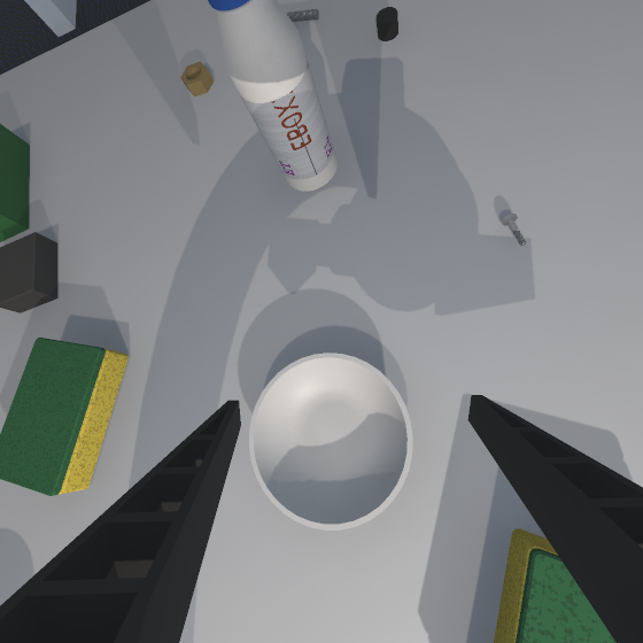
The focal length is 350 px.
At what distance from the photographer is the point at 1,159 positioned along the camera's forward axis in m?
0.365

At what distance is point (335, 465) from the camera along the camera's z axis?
22.4cm

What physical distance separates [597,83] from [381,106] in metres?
0.154

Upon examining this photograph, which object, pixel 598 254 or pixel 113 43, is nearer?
pixel 598 254

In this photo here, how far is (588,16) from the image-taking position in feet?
0.885

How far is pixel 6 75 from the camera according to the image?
18.28 inches

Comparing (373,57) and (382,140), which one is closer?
(382,140)

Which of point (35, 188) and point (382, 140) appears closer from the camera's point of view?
point (382, 140)

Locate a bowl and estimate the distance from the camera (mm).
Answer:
[331, 441], 229 mm

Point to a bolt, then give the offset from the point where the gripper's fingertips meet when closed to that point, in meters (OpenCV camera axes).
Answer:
(514, 229), offset (0.113, -0.098, 0.086)

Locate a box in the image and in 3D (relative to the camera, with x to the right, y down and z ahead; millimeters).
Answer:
[29,272], at (-261, -44, 316)

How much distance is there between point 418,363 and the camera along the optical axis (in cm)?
23.2

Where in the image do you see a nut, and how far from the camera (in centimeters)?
[200,83], 34.5 centimeters

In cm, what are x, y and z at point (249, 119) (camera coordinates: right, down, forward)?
(-6.7, -18.8, 33.1)

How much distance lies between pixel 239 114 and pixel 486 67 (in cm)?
21.6

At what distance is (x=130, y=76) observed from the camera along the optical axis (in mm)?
396

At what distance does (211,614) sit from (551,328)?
277mm

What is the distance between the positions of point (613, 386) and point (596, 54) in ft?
0.795

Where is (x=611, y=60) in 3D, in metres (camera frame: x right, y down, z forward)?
(0.209, -0.188, 0.256)

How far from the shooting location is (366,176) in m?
0.282

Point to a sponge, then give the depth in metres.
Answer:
(60, 416), 0.257 metres

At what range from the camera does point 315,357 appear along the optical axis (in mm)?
224

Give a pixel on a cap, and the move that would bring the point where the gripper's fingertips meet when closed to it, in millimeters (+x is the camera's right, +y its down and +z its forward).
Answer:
(387, 24), offset (42, -289, 153)
